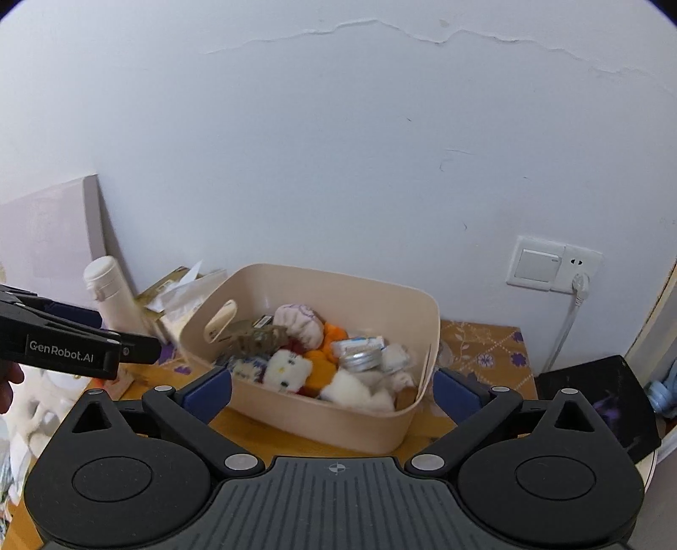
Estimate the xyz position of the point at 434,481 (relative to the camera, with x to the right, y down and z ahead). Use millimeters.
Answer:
(19, 35, 51)

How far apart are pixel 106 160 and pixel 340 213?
0.458 m

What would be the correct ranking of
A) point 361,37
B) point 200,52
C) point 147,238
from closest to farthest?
point 361,37, point 200,52, point 147,238

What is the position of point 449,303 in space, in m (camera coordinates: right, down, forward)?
(0.181, 0.011, 0.483)

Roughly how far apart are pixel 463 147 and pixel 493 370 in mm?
315

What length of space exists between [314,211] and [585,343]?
1.805 feet

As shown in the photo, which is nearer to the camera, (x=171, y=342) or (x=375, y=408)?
(x=375, y=408)

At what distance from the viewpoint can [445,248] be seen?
1.403 ft

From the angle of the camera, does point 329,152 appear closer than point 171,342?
Yes

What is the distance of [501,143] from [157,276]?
2.170 ft

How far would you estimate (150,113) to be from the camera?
372 millimetres

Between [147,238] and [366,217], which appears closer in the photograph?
[366,217]

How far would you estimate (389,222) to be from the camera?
0.424m

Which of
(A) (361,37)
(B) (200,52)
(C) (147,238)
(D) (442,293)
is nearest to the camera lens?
(A) (361,37)

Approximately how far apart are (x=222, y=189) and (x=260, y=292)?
0.170 meters

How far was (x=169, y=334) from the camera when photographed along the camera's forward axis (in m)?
0.450

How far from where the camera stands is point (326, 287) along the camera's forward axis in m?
0.431

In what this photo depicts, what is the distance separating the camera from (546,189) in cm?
33.6

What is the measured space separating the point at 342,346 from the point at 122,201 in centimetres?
49.9

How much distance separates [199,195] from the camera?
17.91 inches

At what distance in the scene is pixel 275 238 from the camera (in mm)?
478

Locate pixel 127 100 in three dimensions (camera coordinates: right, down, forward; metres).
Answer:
(-0.345, -0.325, 0.357)

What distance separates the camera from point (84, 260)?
19.61 inches
